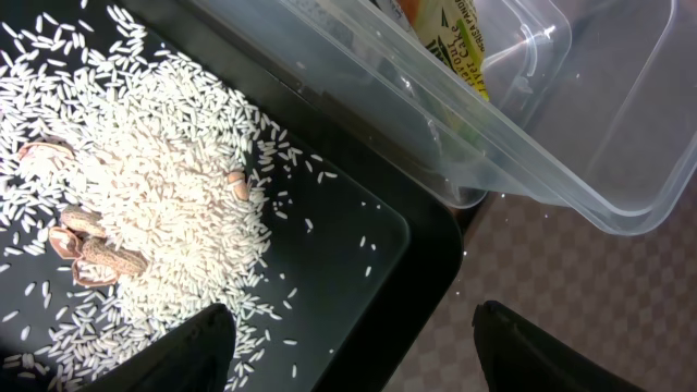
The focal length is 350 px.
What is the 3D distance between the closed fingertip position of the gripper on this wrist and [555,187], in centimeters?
8.0

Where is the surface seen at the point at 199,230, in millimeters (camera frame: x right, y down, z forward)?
(-76, 17, 177)

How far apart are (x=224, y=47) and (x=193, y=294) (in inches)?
4.77

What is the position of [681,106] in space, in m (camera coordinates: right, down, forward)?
(0.124, -0.034, 0.132)

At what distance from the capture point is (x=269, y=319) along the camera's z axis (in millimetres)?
190

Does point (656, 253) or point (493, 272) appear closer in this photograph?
point (493, 272)

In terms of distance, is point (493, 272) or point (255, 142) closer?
point (255, 142)

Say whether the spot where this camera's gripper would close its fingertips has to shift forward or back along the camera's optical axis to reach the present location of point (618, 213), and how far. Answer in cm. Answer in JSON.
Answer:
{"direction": "forward", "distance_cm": 2.1}

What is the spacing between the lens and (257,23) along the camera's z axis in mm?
141

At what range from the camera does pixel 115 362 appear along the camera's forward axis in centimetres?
17.1

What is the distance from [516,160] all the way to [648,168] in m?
0.057

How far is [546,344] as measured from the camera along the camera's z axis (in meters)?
0.066

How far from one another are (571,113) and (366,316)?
0.157 m

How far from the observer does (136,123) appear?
167 mm

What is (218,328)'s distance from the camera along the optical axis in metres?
0.096

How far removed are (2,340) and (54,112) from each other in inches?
4.18

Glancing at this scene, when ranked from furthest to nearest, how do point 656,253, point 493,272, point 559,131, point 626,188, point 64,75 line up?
point 656,253, point 493,272, point 559,131, point 64,75, point 626,188

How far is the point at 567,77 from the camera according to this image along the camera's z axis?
20.9 cm

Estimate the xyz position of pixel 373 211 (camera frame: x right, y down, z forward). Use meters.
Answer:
(0.012, 0.008, 0.202)

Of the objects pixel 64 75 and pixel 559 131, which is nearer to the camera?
pixel 64 75

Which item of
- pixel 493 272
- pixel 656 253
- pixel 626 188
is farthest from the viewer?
pixel 656 253

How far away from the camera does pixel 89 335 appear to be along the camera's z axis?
6.59 inches

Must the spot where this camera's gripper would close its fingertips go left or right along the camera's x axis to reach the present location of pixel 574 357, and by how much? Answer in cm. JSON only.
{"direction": "right", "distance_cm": 4.0}

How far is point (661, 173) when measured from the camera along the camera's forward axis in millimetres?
122

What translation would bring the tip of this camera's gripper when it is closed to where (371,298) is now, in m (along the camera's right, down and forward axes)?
(0.013, 0.025, 0.110)

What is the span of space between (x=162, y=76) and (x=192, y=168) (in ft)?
0.150

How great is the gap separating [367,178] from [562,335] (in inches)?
7.10
